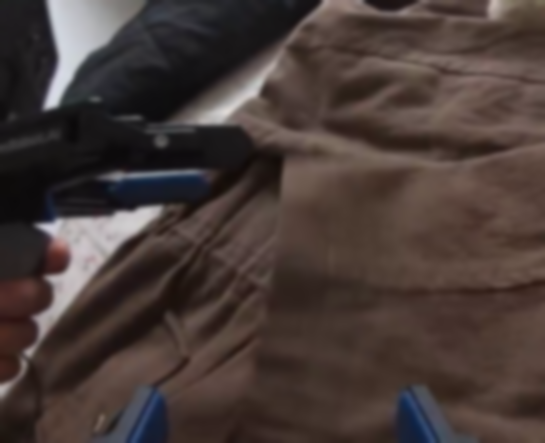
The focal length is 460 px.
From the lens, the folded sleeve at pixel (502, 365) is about 16 cm away.
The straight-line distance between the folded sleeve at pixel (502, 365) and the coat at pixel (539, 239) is 6 cm.
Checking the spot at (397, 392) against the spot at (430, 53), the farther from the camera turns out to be the spot at (430, 53).
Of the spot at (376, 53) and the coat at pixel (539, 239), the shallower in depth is the coat at pixel (539, 239).
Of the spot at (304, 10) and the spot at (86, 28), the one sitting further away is the spot at (86, 28).
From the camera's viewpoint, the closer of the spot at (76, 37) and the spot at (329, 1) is the spot at (329, 1).
